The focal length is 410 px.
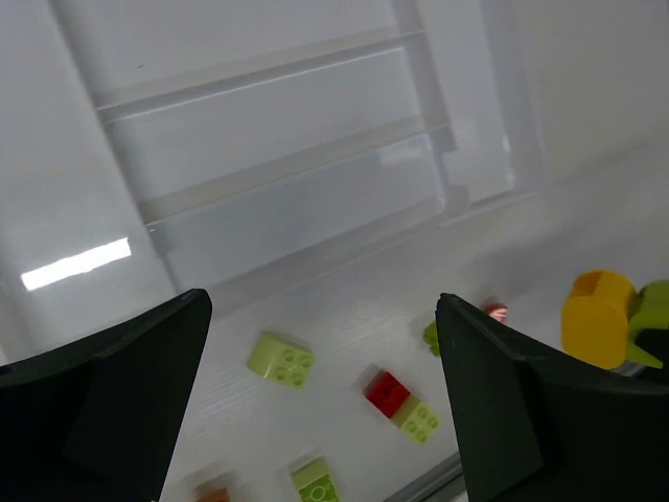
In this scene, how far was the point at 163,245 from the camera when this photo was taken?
1.015 feet

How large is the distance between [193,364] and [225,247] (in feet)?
0.65

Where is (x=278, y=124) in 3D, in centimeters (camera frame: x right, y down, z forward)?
(-4.6, -10.6, 33.4)

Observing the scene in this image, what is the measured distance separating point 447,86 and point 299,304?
0.823 feet

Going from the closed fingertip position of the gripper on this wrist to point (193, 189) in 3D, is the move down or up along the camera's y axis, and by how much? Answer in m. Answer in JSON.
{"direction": "up", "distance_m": 0.066}

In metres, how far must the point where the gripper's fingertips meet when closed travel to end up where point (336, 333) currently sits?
0.23

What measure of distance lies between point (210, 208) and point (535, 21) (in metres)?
0.39

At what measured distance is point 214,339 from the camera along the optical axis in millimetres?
332

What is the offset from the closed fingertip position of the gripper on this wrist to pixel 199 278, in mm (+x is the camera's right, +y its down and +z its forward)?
(-100, 2, 171)

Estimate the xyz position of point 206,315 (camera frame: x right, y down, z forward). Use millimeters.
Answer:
(-46, 22, 149)

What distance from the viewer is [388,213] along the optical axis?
378 millimetres

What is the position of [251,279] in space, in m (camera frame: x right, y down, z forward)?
(-0.068, 0.020, 0.336)

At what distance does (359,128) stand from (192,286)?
194 millimetres

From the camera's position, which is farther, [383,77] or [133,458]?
[383,77]

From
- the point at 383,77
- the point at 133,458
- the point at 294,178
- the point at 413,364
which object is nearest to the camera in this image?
the point at 133,458

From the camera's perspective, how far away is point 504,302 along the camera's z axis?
0.44 meters

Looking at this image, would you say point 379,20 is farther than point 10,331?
Yes

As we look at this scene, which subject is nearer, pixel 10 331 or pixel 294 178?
pixel 10 331

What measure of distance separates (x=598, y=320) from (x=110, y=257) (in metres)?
0.34

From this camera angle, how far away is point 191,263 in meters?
0.32

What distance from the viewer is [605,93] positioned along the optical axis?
476 mm

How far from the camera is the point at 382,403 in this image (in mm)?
373

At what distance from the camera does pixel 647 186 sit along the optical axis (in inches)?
20.35

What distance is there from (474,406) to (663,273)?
0.59 meters

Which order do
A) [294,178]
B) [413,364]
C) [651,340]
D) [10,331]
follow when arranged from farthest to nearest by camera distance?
[413,364]
[294,178]
[10,331]
[651,340]

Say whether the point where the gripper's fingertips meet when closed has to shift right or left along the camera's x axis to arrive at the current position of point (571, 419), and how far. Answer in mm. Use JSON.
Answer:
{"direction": "right", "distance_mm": 42}

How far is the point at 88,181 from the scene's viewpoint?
0.948ft
